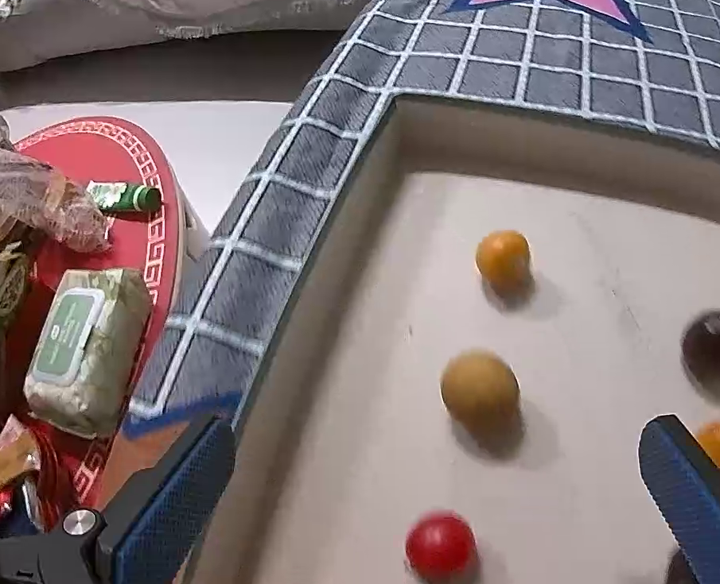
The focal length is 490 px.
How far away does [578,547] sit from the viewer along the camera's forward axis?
14.0cm

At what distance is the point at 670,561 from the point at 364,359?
0.450 ft

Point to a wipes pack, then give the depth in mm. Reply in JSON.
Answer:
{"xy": [88, 346], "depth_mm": 393}

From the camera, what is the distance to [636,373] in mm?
165

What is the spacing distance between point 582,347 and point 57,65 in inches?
89.76

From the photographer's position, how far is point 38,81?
1.659m

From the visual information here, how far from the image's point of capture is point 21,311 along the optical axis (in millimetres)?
428

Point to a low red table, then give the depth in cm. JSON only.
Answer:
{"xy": [129, 148], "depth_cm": 62.7}

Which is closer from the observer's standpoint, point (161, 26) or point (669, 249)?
point (669, 249)

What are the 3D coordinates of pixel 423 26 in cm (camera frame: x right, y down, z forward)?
(4.0, -18.9, 31.0)

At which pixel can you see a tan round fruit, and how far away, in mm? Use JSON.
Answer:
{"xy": [478, 391], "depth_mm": 153}

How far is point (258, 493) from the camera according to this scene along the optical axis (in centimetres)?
16.5

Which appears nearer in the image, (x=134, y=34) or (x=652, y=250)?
(x=652, y=250)

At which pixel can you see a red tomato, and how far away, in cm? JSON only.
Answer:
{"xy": [441, 543], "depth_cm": 13.4}

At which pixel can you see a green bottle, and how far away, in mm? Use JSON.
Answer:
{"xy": [125, 199], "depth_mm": 548}

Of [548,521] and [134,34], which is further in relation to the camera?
[134,34]

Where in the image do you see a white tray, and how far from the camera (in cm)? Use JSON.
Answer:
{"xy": [590, 384], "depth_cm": 16.7}

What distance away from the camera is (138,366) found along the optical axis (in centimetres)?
43.0

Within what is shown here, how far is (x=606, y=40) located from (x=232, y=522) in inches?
13.99

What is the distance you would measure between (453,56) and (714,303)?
21.9 centimetres

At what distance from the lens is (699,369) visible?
15.3 cm

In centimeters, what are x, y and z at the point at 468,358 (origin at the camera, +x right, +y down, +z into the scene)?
(3.6, 2.2, 15.9)

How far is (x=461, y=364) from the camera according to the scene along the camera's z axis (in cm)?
15.8
